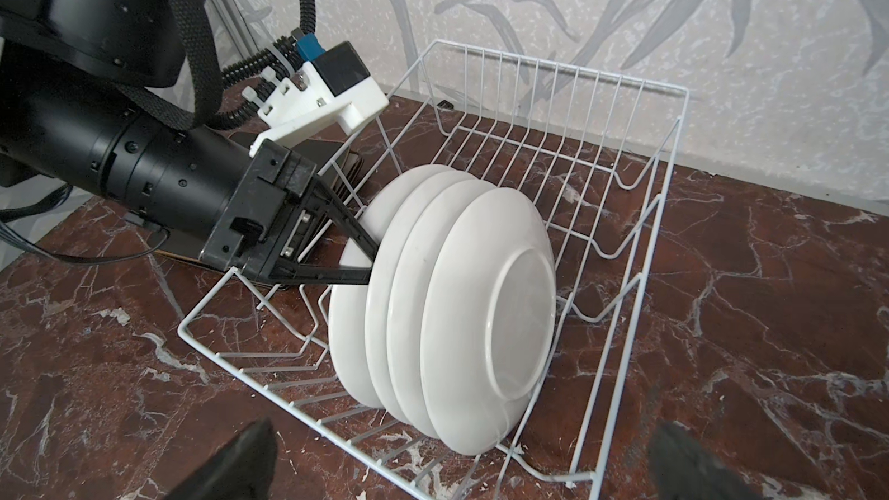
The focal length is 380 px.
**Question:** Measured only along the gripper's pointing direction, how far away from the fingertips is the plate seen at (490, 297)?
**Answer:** 15.1 cm

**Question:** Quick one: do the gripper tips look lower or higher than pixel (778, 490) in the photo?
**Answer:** Higher

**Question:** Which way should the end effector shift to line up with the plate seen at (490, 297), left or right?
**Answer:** Right

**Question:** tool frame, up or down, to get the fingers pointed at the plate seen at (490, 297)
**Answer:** Down

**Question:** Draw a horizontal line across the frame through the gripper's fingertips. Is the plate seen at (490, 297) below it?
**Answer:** No

